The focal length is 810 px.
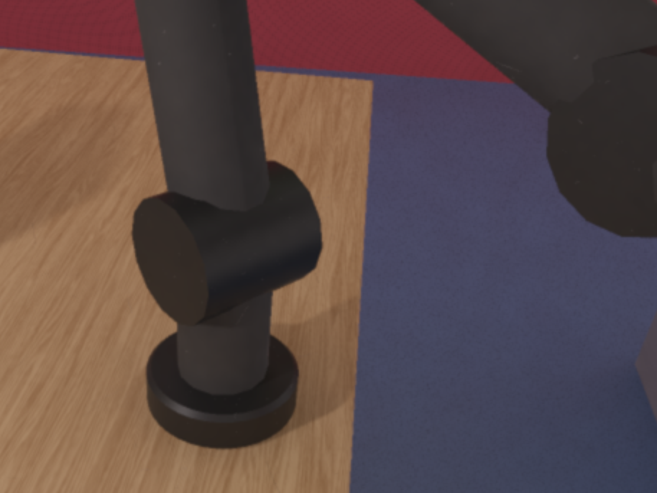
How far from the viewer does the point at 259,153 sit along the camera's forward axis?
1.721ft

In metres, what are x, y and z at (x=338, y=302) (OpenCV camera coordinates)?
(0.009, 0.053, 0.764)

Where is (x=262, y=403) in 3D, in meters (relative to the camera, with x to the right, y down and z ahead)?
(-0.049, 0.115, 0.586)

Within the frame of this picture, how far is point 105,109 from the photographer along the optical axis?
1102 mm

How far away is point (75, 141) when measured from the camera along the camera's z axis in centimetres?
101.0

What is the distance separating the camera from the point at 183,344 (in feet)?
1.91

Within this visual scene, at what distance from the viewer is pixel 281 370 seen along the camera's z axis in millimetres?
619

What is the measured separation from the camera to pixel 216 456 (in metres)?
0.58

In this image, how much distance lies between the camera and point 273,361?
24.70 inches

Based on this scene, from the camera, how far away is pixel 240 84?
50.0 centimetres

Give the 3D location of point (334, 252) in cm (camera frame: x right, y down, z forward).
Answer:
(0.5, 0.6, 84.0)

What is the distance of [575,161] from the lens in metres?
0.43

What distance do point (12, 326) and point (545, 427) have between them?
1.27 m
